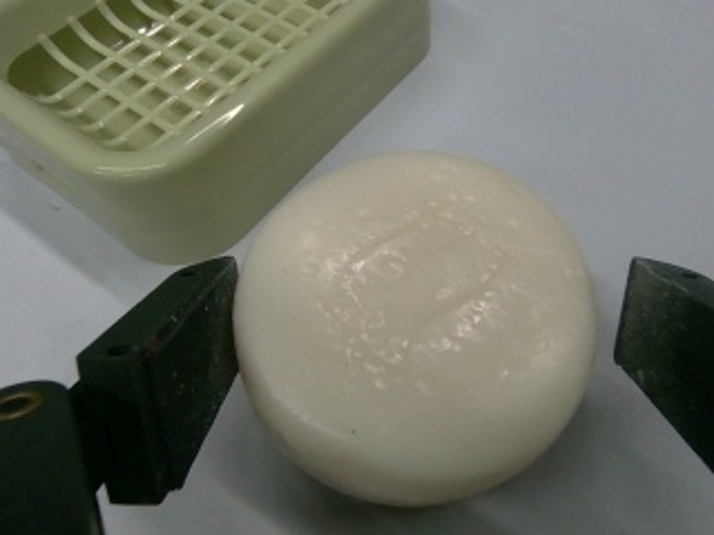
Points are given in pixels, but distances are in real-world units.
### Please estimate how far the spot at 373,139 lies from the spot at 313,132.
Roughly 0.022 m.

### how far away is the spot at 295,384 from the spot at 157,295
Roughly 0.026 m.

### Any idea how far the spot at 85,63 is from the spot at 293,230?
Roughly 0.098 m.

